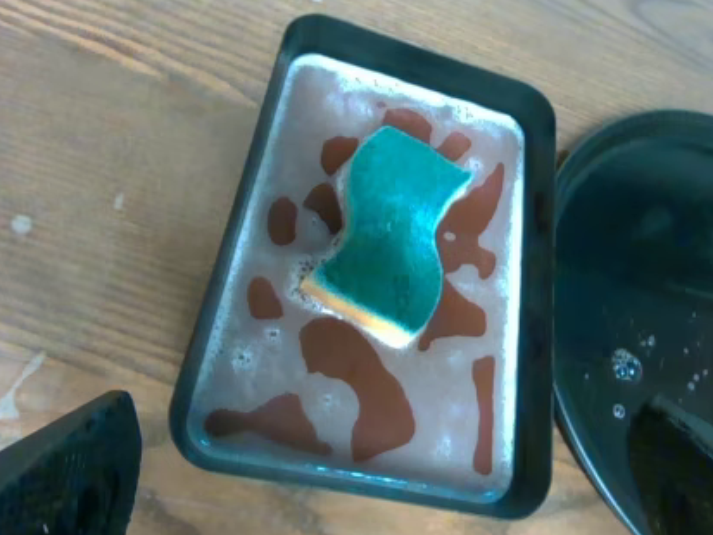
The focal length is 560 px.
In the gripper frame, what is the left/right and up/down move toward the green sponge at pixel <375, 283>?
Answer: Left by 0.5 centimeters, then down by 8.5 centimeters.
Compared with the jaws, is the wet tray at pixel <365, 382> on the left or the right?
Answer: Left.
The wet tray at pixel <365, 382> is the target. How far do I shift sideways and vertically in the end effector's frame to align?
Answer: Left by 1.0 centimeters, then down by 13.2 centimeters.
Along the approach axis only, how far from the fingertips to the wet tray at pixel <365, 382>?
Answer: 16.0 centimeters.
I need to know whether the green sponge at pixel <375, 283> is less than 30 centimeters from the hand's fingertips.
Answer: Yep.
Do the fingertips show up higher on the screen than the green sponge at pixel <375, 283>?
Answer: Nope.
